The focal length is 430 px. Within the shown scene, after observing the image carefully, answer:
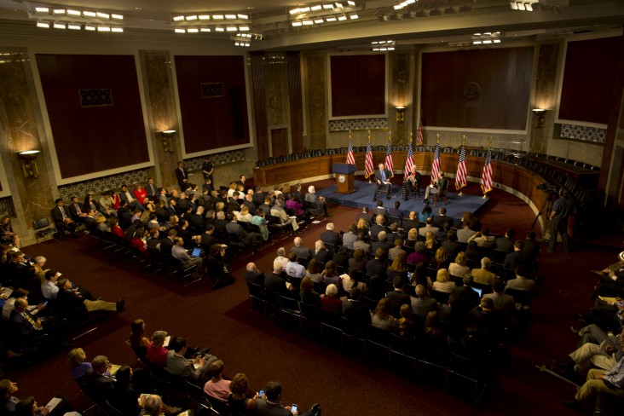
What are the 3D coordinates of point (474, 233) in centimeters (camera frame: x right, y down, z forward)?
(332, 51, 877)

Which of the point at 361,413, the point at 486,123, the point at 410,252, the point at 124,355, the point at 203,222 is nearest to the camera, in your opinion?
the point at 361,413

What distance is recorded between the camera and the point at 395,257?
7.75 metres

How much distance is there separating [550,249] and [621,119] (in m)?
4.13

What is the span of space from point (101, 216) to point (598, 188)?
13.4 meters

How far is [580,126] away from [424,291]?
12430 mm

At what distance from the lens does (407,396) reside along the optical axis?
18.6 feet

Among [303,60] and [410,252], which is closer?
[410,252]

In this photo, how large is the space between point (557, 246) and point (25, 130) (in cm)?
1395

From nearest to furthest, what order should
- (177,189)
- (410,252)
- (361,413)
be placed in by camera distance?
1. (361,413)
2. (410,252)
3. (177,189)

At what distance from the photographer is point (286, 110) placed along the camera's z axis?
18.3 meters

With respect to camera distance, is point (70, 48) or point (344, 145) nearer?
point (70, 48)

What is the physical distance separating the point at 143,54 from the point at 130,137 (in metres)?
2.76

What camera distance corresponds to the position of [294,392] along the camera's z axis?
230 inches

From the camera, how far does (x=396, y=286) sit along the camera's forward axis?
20.9ft

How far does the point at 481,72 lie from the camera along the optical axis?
18.2m

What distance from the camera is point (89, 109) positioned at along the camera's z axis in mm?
13016

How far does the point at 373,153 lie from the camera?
17.7m

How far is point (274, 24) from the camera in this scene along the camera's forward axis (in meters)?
12.1

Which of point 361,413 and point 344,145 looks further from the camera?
point 344,145

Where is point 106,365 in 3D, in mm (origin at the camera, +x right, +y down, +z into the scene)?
(-2414, 1844, 5027)

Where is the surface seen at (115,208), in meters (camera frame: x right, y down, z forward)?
(-5.88, 0.01, 12.82)

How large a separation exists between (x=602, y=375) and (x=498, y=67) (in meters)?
15.6
